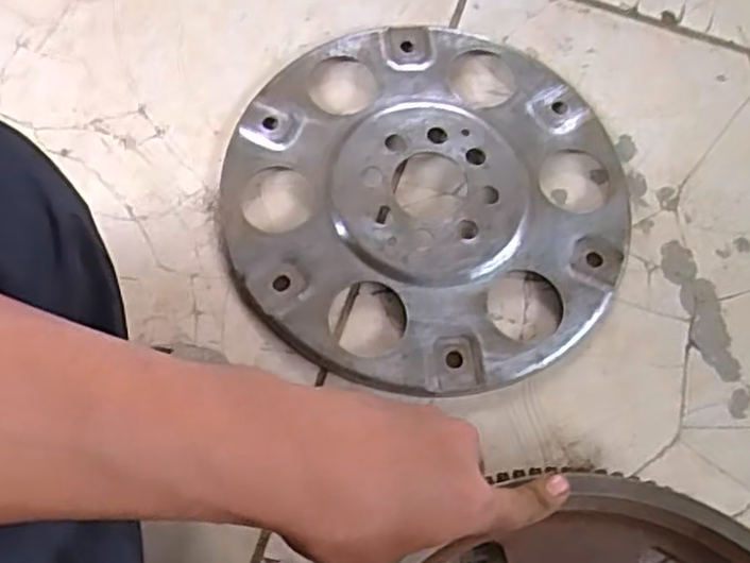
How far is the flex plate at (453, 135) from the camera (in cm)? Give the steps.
Edge pixels: (217, 210), (630, 210)
Real size ≈ 27.1 cm
Size in pixels = 630 − 217 = 413 px
Focal length ≈ 760 px
Depth = focal length × real size ÷ size in pixels = 760 × 27.1 ÷ 413 = 49.9 cm
